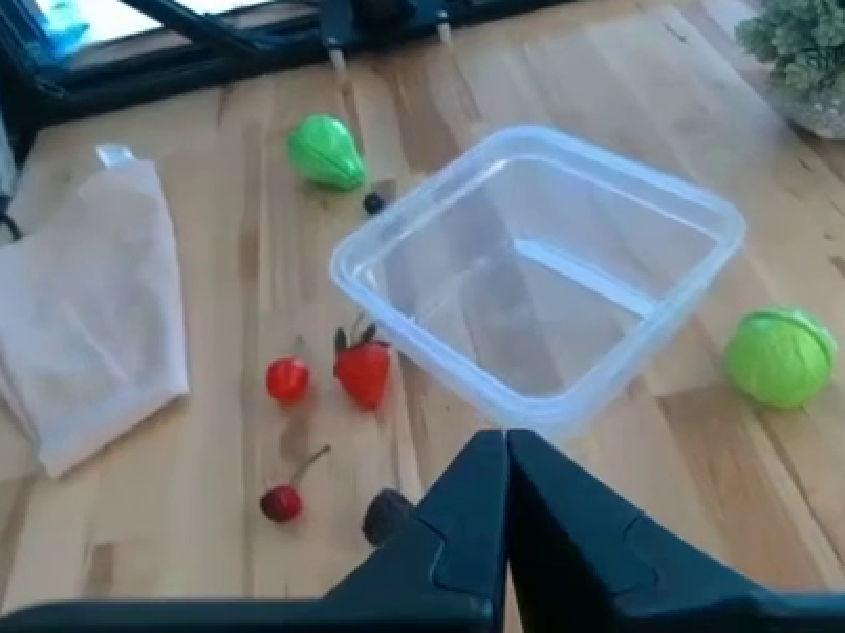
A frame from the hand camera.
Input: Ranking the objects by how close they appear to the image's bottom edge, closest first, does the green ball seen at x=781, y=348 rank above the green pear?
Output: yes
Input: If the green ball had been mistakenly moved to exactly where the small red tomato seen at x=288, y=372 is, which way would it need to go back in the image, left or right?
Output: right
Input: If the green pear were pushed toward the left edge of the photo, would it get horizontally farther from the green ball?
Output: yes
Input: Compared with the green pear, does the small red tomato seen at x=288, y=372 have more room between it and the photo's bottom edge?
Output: no
